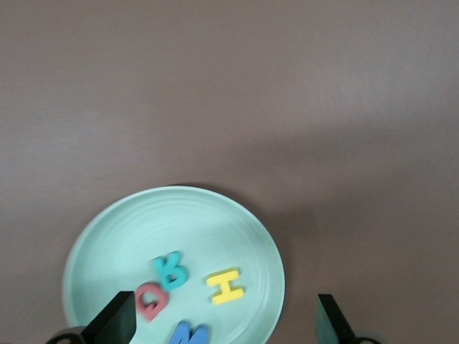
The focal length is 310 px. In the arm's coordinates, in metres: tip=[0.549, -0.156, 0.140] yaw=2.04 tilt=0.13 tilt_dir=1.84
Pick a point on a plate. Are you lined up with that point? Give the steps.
Plate: at (195, 224)
Where the gripper would land: (217, 240)
Offset right in the image ≈ -0.022 m
Offset up in the image ≈ 0.017 m
Image right, in the arm's axes = (cos(yaw), sin(yaw)) = (cos(2.04), sin(2.04)) = (-0.452, 0.892)
Image up, in the arm's axes = (-sin(yaw), cos(yaw)) = (-0.892, -0.452)
Move = offset right × image right + offset up × image up = -0.022 × (-0.452, 0.892) + 0.017 × (-0.892, -0.452) = (-0.005, -0.027) m
Goal = tip + move = (0.549, -0.156) + (-0.005, -0.027) = (0.544, -0.183) m
Distance to move = √((-0.005)² + (-0.027)²) = 0.027 m
Lined up (within 0.02 m)? 0.027 ≥ 0.02, so no
